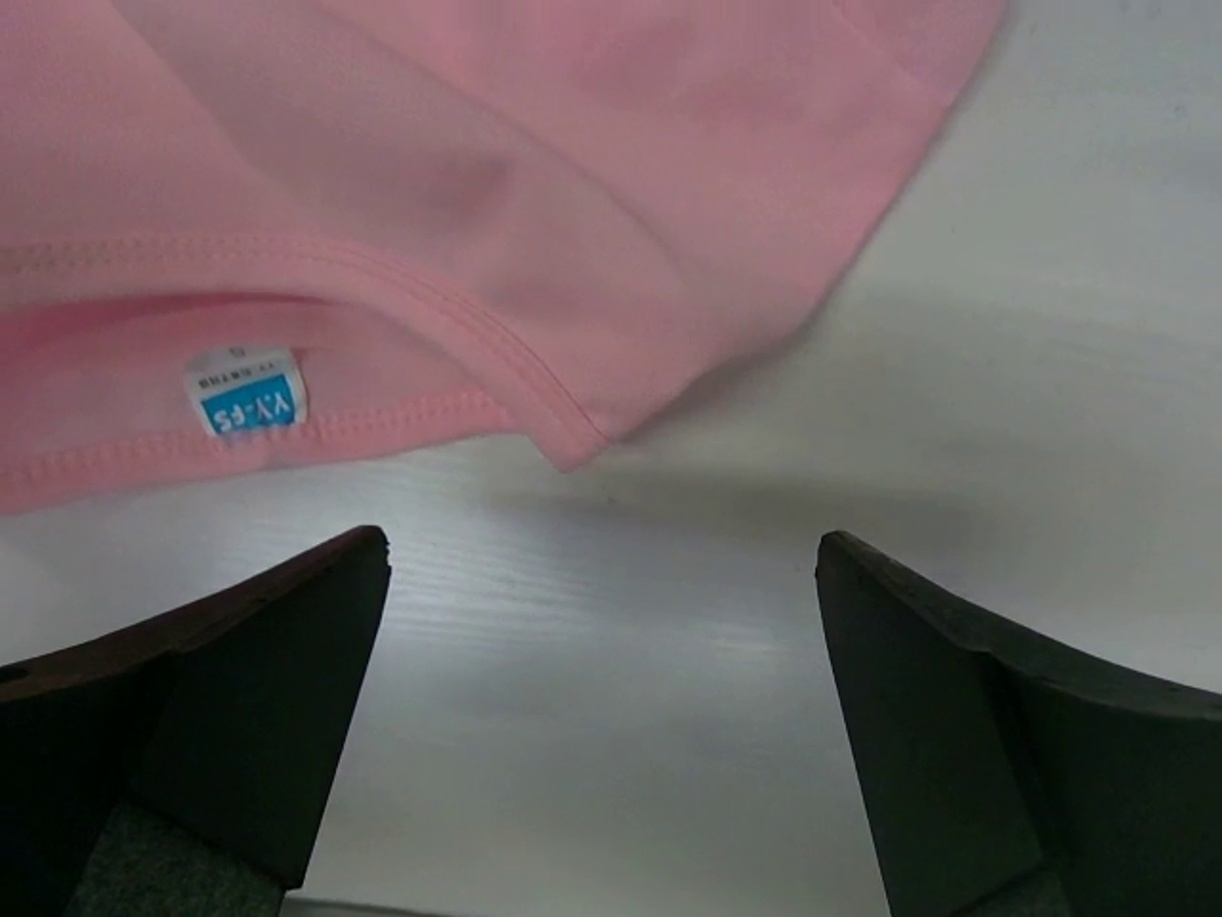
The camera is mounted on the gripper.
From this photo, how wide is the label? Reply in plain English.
The breadth of the label is about 1.2 in.

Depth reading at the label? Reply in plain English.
The camera is separated from the label by 7.8 in.

